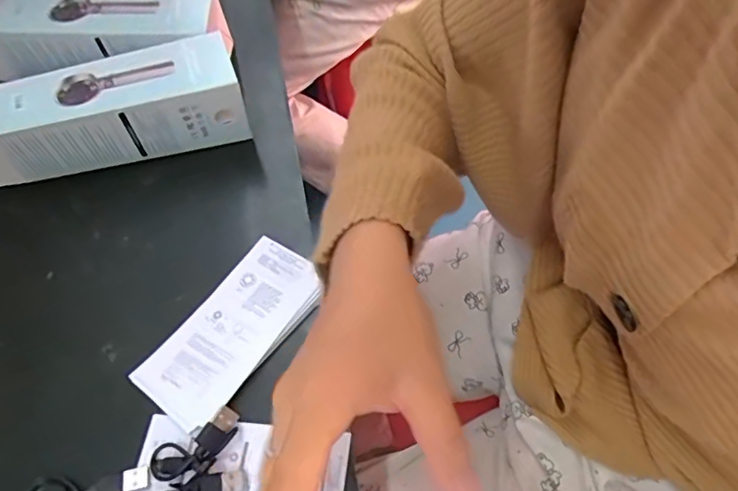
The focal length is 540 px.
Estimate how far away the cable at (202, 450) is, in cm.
30.6
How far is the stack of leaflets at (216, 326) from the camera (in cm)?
34.4
